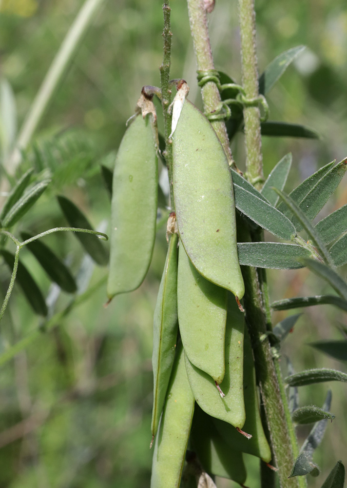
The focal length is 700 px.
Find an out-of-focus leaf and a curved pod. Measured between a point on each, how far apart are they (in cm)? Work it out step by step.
Out-of-focus leaf: at (311, 445), depth ≈ 11.4 cm
Curved pod: at (204, 201), depth ≈ 9.5 cm
Difference across the image ≈ 4.3 cm
Depth difference = 11.4 − 9.5 = 1.9 cm
Distance = √(difference across the image² + depth difference²) = √(4.3² + 1.9²) = 4.7 cm
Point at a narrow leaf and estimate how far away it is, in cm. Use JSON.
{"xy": [271, 254], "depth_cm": 9.7}
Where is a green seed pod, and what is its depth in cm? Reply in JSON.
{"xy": [164, 332], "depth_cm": 10.0}
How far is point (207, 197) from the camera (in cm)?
9.5
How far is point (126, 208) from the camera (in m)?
0.110
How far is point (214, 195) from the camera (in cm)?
9.6
